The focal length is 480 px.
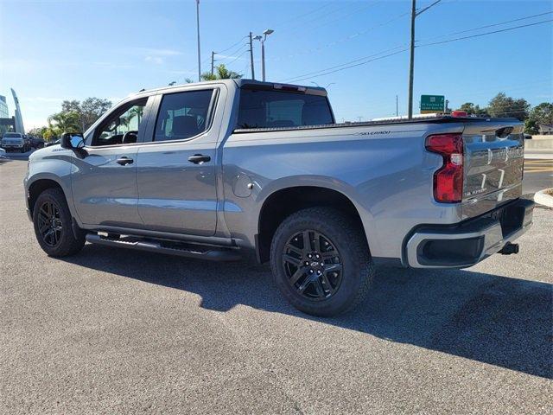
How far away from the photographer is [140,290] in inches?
183

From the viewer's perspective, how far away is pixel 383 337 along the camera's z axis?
345 centimetres

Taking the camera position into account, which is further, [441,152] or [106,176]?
[106,176]

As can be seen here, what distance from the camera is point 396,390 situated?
274 centimetres

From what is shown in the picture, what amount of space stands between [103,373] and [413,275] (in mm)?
3107

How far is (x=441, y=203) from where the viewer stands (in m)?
3.13

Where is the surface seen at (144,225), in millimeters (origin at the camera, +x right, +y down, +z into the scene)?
(-1353, 182, 4922)

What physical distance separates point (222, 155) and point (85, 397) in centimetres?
218

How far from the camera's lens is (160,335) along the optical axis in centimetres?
356

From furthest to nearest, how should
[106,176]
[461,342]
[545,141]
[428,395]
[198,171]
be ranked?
[545,141] → [106,176] → [198,171] → [461,342] → [428,395]

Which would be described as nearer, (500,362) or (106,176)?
(500,362)

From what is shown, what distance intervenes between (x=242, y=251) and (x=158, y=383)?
5.23ft

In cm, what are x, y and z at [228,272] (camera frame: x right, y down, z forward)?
(-52, 70, 518)

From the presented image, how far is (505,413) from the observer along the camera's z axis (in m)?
2.49

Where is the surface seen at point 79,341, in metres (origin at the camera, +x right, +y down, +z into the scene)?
(-1.45, 0.98, 3.51)

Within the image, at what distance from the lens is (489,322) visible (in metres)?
3.64

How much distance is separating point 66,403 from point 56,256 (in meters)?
3.63

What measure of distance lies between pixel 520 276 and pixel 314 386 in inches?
115

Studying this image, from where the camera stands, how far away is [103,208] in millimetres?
5238

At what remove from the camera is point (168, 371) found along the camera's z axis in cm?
302

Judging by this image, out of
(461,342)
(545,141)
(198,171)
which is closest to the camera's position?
(461,342)

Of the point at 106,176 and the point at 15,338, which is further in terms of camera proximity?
the point at 106,176

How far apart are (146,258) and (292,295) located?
102 inches
